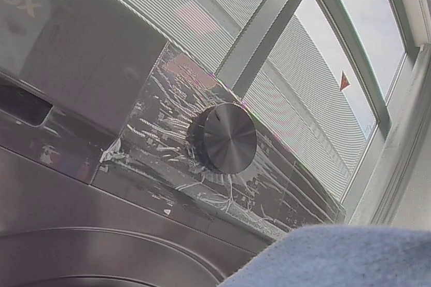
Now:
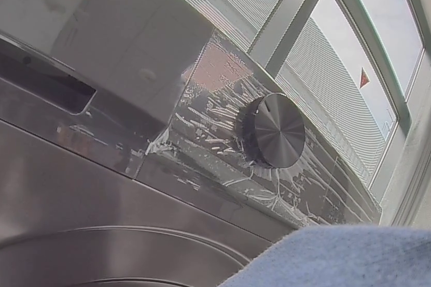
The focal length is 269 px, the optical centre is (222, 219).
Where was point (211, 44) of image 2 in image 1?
[164, 60]
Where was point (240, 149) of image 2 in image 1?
[192, 156]
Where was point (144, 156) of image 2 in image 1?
[99, 164]
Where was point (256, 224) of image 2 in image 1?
[211, 226]
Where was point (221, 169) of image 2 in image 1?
[173, 175]
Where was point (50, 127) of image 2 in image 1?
[14, 137]
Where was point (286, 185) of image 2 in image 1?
[239, 189]
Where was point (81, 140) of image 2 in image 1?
[41, 149]
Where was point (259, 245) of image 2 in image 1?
[213, 246]
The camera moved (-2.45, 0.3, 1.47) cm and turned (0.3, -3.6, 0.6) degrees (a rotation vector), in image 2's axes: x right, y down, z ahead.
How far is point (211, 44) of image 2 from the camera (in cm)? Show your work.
Same point in image 1: (164, 60)
Lens distortion: too large to triangulate
Estimated depth ≈ 16.1 cm
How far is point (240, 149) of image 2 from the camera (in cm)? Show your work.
Same point in image 1: (192, 156)
Lens distortion: small
With the camera's turn undone = (192, 156) rotated by (-0.3, 3.6, -0.6) degrees = (208, 158)
Shift in x = 208 - 240 = -32 px
Pixels from centre = 208 - 222 = -14 px
Depth = (focal length * move right - pixels from centre * move ahead) / shift = (269 * (-2.45) - (-14) * 1.47) / (-32) = (-659.05 - (-20.58)) / (-32) = -638.47 / (-32) = 20.0 cm
